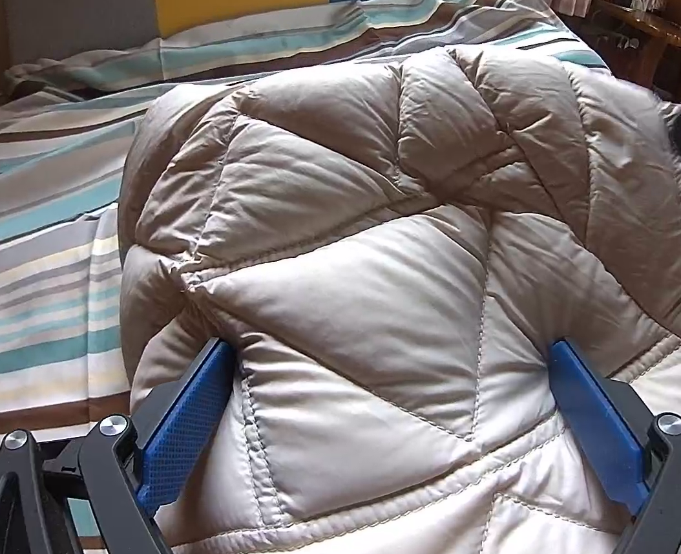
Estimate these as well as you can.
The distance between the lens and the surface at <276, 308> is 10.4 centimetres.
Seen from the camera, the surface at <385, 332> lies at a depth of 10.0 centimetres.
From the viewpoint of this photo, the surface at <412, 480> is 8.6 centimetres away.
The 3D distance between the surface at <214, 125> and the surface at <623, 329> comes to 14.9 centimetres.
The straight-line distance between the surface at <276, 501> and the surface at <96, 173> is 48.5 centimetres.
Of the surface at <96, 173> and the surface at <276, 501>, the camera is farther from the surface at <96, 173>.
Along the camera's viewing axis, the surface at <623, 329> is 10.6 centimetres out.
